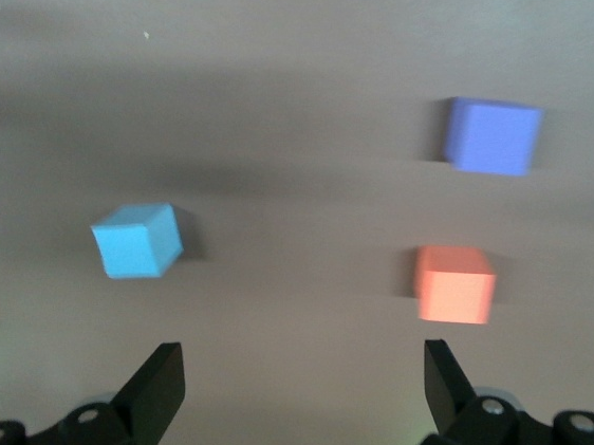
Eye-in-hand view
1. If the gripper's lateral error is its position minus the orange block at column 453, row 276's, with rightward positive in the camera view, is that error negative or positive?
negative
2. Suppose the lens faces north horizontally: is the orange block at column 453, row 276 more to the west or east of the image centre?
east
3. If the robot was trying to centre the blue block at column 136, row 237, did its aim overshoot to the right?
yes
